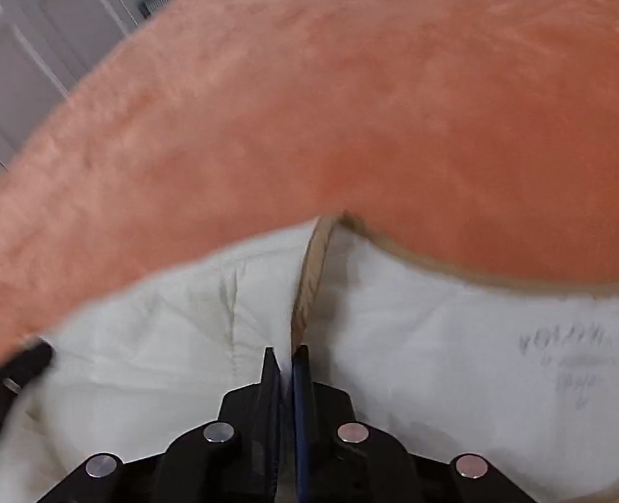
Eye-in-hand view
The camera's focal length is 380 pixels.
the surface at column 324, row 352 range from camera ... 124mm
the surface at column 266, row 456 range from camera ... 75mm
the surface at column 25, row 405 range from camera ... 140mm
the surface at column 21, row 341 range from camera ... 187mm
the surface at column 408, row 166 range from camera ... 164mm
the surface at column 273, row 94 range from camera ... 243mm
